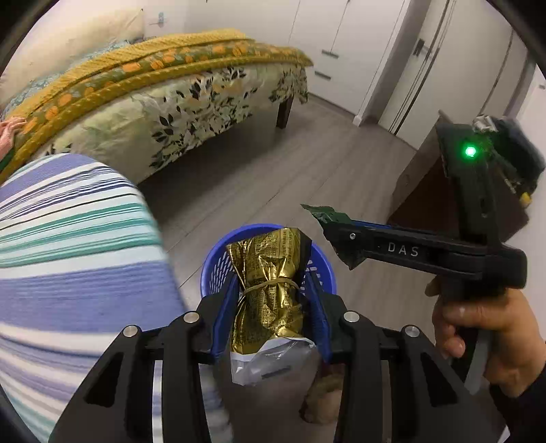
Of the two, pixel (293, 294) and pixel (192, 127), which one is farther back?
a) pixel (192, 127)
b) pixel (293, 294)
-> a
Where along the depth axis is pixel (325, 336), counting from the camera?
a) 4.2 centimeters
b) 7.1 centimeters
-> b
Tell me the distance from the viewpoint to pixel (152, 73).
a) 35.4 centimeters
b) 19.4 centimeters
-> a
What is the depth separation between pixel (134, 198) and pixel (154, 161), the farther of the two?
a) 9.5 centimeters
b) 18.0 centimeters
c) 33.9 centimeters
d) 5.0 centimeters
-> c
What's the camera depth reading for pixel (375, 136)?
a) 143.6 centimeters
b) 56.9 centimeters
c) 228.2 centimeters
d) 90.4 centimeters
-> a
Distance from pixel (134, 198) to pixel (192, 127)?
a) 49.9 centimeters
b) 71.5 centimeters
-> a
